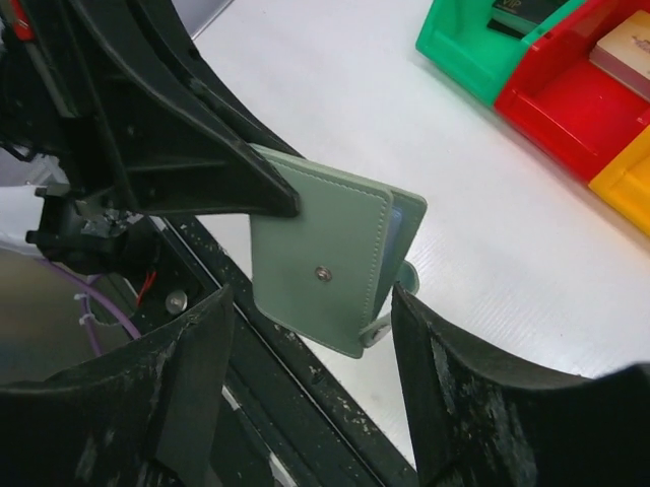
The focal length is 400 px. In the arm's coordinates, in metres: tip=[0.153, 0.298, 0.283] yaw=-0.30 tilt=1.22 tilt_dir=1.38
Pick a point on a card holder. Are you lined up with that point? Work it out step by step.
Card holder: at (328, 264)
Going straight down, the gripper lands at: (347, 319)
Error right in the picture ≈ -0.003 m
Error up in the picture ≈ 0.023 m
Picture right, in the arm's axes = (cos(yaw), sin(yaw)) = (cos(-0.30), sin(-0.30)) = (0.955, -0.296)
Picture up, in the arm's axes = (-sin(yaw), cos(yaw)) = (0.296, 0.955)
Move = error right × picture right + error up × picture up = -0.003 × (0.955, -0.296) + 0.023 × (0.296, 0.955) = (0.004, 0.023) m
New position = tip + move = (0.153, 0.298) + (0.004, 0.023) = (0.157, 0.321) m
Distance to move = √(0.004² + 0.023²) = 0.023 m
Lined up (within 0.02 m)? 0.023 ≥ 0.02, so no
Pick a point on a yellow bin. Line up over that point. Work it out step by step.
Yellow bin: at (622, 183)
Going straight down, the gripper lands at: (347, 319)
Error right in the picture ≈ 0.205 m
Error up in the picture ≈ 0.128 m
Picture right, in the arm's axes = (cos(yaw), sin(yaw)) = (cos(-0.30), sin(-0.30)) = (0.955, -0.296)
Picture up, in the arm's axes = (-sin(yaw), cos(yaw)) = (0.296, 0.955)
Move = error right × picture right + error up × picture up = 0.205 × (0.955, -0.296) + 0.128 × (0.296, 0.955) = (0.234, 0.062) m
New position = tip + move = (0.153, 0.298) + (0.234, 0.062) = (0.387, 0.360) m
Distance to move = √(0.234² + 0.062²) = 0.242 m
Lined up before moving (within 0.02 m)? 0.242 ≥ 0.02, so no
